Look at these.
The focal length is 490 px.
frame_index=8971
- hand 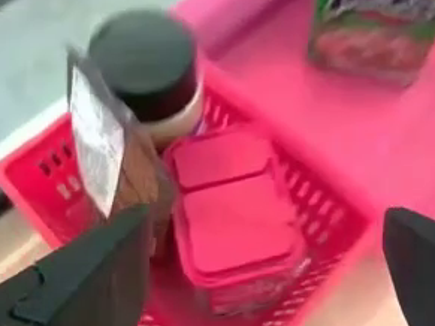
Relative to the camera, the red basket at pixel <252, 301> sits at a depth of 21.1cm.
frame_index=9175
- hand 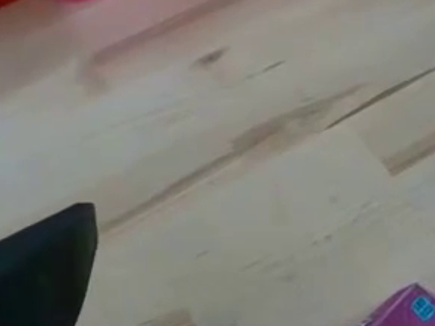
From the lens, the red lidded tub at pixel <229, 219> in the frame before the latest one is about 19.3cm away.
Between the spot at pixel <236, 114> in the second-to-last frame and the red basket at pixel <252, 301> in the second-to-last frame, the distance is 8.9cm.
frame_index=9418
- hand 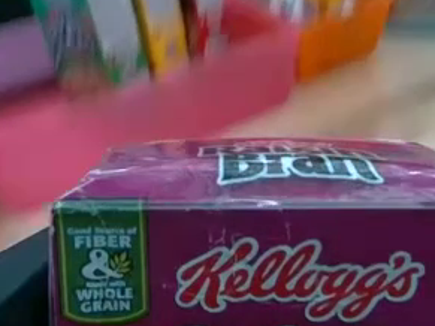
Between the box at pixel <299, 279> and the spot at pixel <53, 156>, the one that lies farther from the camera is the spot at pixel <53, 156>.
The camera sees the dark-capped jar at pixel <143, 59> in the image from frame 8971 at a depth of 19.5cm.
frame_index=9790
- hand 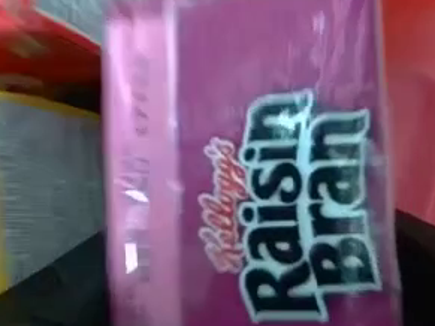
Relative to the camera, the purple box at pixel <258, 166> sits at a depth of 6.6cm.
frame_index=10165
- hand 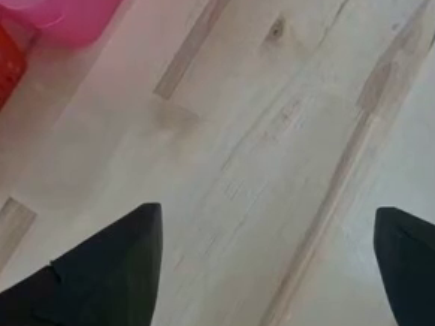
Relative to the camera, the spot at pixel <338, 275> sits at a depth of 25.3cm.
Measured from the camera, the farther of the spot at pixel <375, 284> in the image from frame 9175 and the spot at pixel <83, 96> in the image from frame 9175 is the spot at pixel <83, 96> in the image from frame 9175.
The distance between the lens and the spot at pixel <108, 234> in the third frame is 6.2cm.
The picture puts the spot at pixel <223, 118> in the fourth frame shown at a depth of 6.7cm.
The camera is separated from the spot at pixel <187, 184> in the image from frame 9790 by 6.7cm.
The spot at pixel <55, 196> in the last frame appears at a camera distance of 28.7cm.
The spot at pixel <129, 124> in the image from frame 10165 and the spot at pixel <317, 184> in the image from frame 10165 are 11.5cm apart.
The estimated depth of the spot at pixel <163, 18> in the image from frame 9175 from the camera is 33.3cm.
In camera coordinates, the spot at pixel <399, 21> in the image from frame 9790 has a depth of 13.7cm.
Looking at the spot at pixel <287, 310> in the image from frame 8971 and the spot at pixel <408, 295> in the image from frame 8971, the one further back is the spot at pixel <287, 310> in the image from frame 8971.
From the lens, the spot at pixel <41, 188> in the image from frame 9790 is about 9.6cm away.
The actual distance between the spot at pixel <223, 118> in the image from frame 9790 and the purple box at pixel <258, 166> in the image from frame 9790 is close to 0.8cm.
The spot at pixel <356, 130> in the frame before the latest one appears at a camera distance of 6.5cm.
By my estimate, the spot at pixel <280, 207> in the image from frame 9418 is 6.1cm from the camera.
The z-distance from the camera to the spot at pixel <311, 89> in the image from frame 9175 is 29.2cm.
